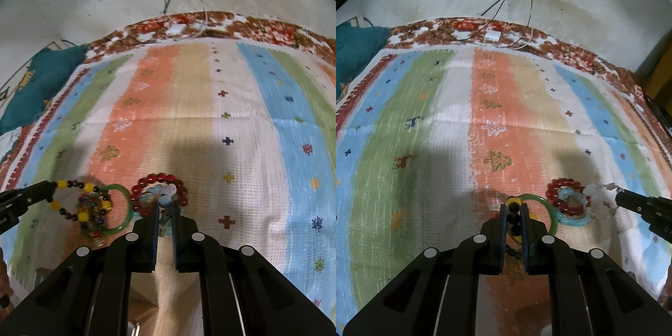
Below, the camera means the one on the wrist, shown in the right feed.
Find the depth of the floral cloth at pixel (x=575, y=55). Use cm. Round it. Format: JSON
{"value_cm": 66}
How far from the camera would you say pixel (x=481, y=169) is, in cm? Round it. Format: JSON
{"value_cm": 22}
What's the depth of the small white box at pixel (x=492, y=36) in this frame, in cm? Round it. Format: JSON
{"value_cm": 55}
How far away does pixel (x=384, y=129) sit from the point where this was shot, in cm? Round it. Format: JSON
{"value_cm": 21}
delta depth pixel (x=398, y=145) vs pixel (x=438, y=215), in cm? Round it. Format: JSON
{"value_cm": 3}
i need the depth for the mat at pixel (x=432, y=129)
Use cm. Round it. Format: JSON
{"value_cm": 24}
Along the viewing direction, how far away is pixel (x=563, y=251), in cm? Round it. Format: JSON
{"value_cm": 7}
